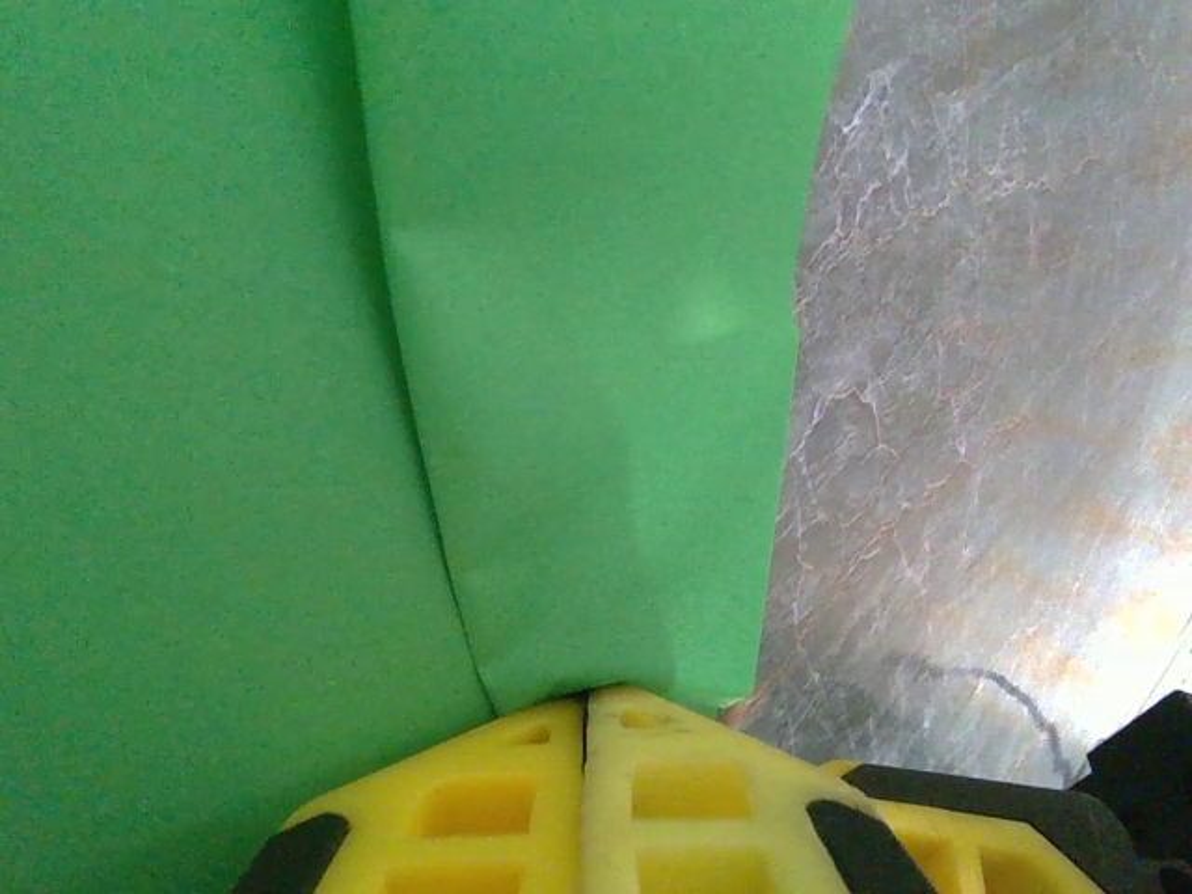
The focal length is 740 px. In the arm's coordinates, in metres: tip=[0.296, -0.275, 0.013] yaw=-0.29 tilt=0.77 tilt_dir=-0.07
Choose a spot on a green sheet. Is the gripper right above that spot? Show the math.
Green sheet: at (243, 624)
Spot straight below the gripper: (585, 712)
Offset right in the image ~ -0.039 m
Offset up in the image ~ 0.029 m
Image right, in the arm's axes = (cos(yaw), sin(yaw)) = (cos(-0.29), sin(-0.29)) = (0.958, -0.286)
Image up, in the arm's axes = (-sin(yaw), cos(yaw)) = (0.286, 0.958)
Move = offset right * image right + offset up * image up = -0.039 * (0.958, -0.286) + 0.029 * (0.286, 0.958) = (-0.029, 0.039) m
Target = tip + move = (0.296, -0.275) + (-0.029, 0.039) = (0.267, -0.236) m
Length of the move = sqrt((-0.029)**2 + 0.039**2) = 0.049 m
Lined up (within 0.02 m)? 0.049 >= 0.02, so no
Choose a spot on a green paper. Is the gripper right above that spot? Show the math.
Green paper: at (593, 166)
Spot straight below the gripper: (585, 712)
Offset right in the image ~ -0.002 m
Offset up in the image ~ 0.066 m
Image right, in the arm's axes = (cos(yaw), sin(yaw)) = (cos(-0.29), sin(-0.29)) = (0.958, -0.286)
Image up, in the arm's axes = (-sin(yaw), cos(yaw)) = (0.286, 0.958)
Move = offset right * image right + offset up * image up = -0.002 * (0.958, -0.286) + 0.066 * (0.286, 0.958) = (0.017, 0.064) m
Target = tip + move = (0.296, -0.275) + (0.017, 0.064) = (0.313, -0.211) m
Length of the move = sqrt(0.017**2 + 0.064**2) = 0.066 m
Lined up (within 0.02 m)? 0.066 >= 0.02, so no
